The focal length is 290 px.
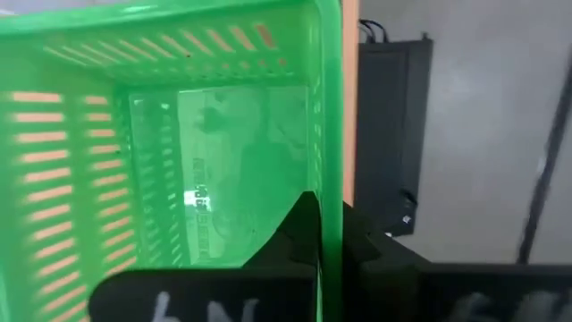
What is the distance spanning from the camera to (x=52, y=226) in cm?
15.4

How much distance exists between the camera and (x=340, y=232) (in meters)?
0.073

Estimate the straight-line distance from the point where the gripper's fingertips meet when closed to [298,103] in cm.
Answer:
8.7

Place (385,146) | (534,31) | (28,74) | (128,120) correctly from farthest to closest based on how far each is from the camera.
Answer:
(534,31)
(385,146)
(128,120)
(28,74)

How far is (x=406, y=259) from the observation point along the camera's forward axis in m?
0.062

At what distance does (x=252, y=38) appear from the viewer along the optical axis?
0.117 m

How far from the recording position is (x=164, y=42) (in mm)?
121

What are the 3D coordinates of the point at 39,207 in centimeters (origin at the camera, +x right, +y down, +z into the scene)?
(-12.7, 2.4, 14.8)

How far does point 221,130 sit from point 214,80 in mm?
31

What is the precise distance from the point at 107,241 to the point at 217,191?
7.5 cm

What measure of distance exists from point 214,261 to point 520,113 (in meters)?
1.047

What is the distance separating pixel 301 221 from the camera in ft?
0.273

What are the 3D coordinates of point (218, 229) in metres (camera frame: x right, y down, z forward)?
(-0.046, 0.046, 0.199)

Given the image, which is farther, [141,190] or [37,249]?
[141,190]

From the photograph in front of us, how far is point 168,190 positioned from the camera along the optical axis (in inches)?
7.88

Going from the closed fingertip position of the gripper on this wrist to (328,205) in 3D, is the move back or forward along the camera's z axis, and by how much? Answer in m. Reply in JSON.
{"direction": "back", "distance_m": 0.037}

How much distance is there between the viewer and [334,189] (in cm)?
7.1

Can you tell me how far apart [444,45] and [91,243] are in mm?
904

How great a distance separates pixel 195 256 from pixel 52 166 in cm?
10.2

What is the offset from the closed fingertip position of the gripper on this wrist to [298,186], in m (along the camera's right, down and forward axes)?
(-0.002, -0.003, 0.077)

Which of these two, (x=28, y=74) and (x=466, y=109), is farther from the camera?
(x=466, y=109)

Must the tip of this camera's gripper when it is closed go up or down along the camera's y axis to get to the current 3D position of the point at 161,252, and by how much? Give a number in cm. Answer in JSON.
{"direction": "down", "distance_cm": 4.7}

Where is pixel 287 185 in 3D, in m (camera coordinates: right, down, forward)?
(0.001, 0.015, 0.187)

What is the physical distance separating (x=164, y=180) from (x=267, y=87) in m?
0.094

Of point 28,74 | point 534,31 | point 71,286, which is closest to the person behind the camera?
point 28,74

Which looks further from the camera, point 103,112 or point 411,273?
point 103,112

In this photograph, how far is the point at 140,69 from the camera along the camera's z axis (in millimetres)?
156
